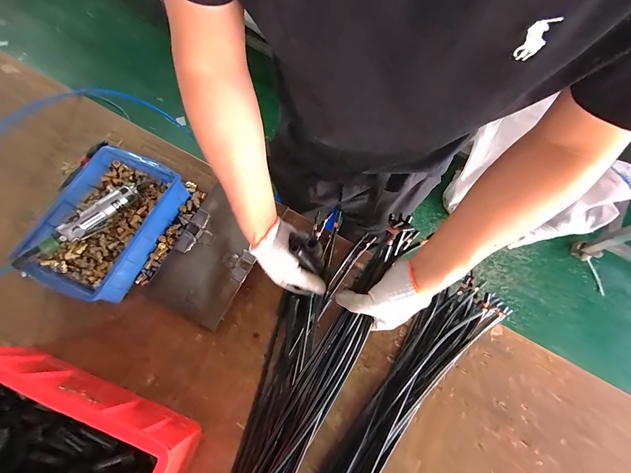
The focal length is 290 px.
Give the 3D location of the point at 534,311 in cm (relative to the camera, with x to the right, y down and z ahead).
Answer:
(100.3, 34.6, 133.4)

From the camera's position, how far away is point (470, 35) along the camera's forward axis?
0.216 meters

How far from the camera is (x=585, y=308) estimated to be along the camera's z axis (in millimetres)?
1353

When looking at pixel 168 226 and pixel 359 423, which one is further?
pixel 168 226

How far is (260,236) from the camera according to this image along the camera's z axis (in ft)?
1.447

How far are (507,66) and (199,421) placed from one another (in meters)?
0.647

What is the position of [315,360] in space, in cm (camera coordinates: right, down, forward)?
(0.0, 20.3, 47.4)

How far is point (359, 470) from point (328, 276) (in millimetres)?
306

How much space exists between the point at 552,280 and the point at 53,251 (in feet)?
6.061

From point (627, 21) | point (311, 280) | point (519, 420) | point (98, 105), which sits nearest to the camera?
point (627, 21)

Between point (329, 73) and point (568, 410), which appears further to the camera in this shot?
point (568, 410)

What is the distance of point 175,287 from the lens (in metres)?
0.586

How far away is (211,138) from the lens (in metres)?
0.379

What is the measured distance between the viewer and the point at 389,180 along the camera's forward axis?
0.526 metres

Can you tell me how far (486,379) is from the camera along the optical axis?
54.0 centimetres

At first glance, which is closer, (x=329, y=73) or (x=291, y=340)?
(x=329, y=73)

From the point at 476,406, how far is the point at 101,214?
31.38 inches

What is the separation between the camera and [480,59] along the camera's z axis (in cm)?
22.8

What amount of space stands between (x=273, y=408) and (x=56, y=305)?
483mm

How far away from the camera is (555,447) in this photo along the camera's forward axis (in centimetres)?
50.2

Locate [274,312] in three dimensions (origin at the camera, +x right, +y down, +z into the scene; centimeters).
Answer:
(-8.3, 15.4, 58.5)

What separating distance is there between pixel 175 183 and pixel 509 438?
78.0 centimetres

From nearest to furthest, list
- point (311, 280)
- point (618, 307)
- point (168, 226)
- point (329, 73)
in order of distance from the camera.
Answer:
point (329, 73) < point (311, 280) < point (168, 226) < point (618, 307)
